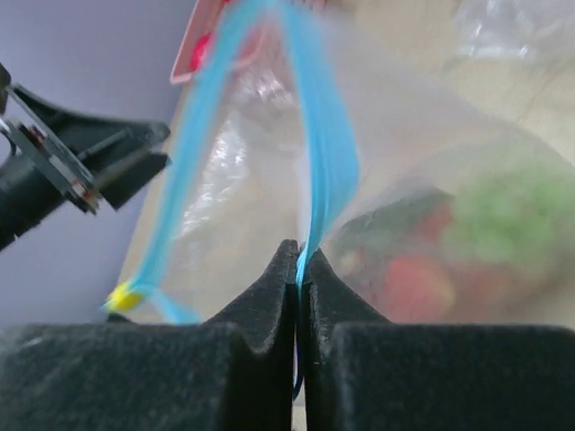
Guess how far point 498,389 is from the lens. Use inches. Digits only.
1.2
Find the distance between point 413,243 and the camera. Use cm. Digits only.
30.2
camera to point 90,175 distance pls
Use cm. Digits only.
35.7
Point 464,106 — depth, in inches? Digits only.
14.6
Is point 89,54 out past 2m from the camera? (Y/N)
N
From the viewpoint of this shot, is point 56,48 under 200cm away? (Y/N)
Y
